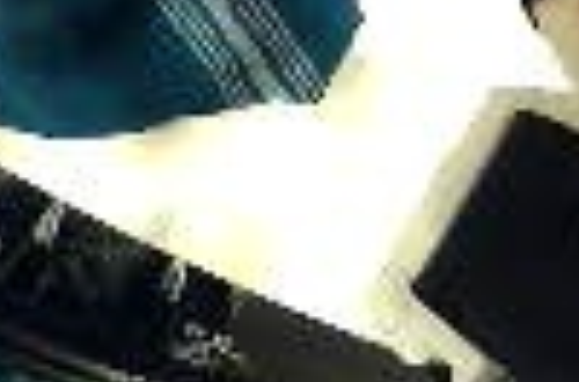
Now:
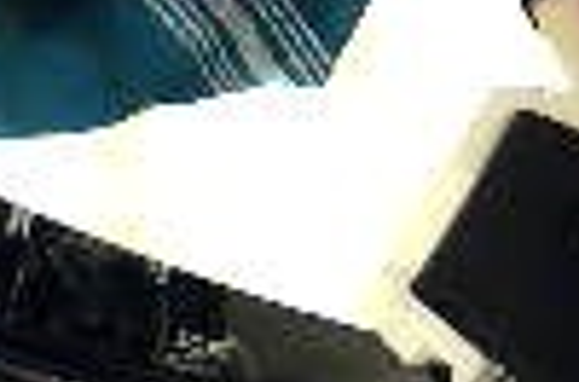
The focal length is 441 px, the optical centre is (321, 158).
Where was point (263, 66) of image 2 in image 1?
[268, 85]
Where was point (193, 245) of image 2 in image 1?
[209, 243]
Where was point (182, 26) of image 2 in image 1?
[203, 48]
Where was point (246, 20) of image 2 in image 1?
[253, 45]
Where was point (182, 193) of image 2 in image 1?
[199, 194]
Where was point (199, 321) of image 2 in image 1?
[207, 316]
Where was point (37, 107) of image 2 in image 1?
[83, 113]
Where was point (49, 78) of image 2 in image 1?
[96, 88]
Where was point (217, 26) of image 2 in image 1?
[230, 49]
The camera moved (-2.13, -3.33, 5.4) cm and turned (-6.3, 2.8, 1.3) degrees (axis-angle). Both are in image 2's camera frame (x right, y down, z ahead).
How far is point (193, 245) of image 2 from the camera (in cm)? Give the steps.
Same point in image 1: (209, 243)
Lens distortion: small
Corrected for the turn = (209, 243) rotated by (6.3, -2.8, -1.3) degrees = (189, 197)
Disparity in y = 197 - 245 = -48 px
Pixels from centre = 197 - 158 = 39 px
Depth = (focal length * move down - pixels from centre * move ahead) / disparity = (441 * (-3.33) - 39 * 5.4) / (-48) = (-1468.53 - 210.6) / (-48) = -1679.13 / (-48) = 35.0 cm
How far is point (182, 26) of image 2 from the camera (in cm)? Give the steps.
Same point in image 1: (203, 48)
Lens distortion: too large to triangulate
Estimated depth ≈ 23.5 cm
